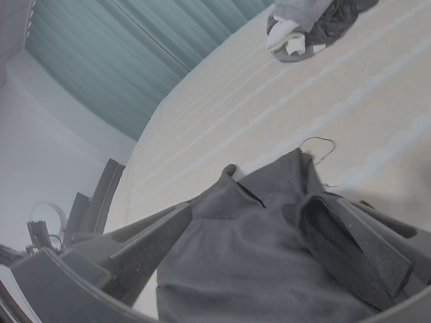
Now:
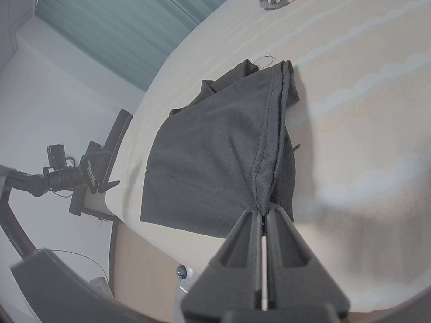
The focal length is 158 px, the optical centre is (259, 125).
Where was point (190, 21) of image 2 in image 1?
[180, 67]
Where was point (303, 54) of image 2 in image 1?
[381, 141]
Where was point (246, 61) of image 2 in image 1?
[299, 154]
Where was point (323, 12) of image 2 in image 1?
[378, 73]
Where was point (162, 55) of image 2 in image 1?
[152, 103]
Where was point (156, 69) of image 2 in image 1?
[146, 116]
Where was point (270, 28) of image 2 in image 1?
[304, 90]
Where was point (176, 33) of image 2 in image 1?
[166, 80]
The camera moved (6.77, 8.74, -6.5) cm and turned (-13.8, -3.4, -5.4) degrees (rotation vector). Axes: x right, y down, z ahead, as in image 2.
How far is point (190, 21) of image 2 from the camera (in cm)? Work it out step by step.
Match in image 1: (180, 67)
Lens distortion: too large to triangulate
Depth by eye: about 141.8 cm
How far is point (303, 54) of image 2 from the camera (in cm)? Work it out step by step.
Match in image 1: (381, 141)
Lens distortion: too large to triangulate
Depth by eye: about 18.7 cm
